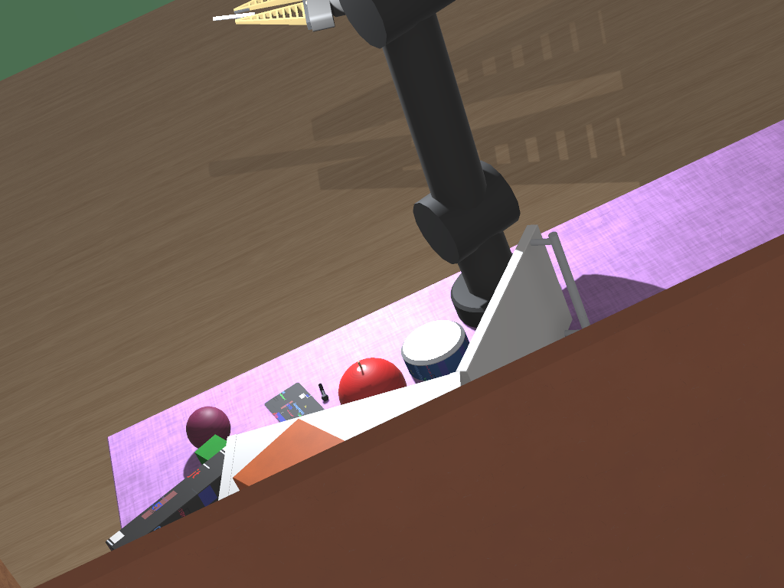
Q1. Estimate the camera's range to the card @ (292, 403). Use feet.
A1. Around 6.2 feet.

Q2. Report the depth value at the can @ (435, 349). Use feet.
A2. Around 6.0 feet.

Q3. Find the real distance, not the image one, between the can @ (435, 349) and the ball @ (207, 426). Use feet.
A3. Around 1.0 feet.

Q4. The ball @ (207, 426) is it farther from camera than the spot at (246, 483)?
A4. Yes.

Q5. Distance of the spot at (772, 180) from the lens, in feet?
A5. Around 6.3 feet.

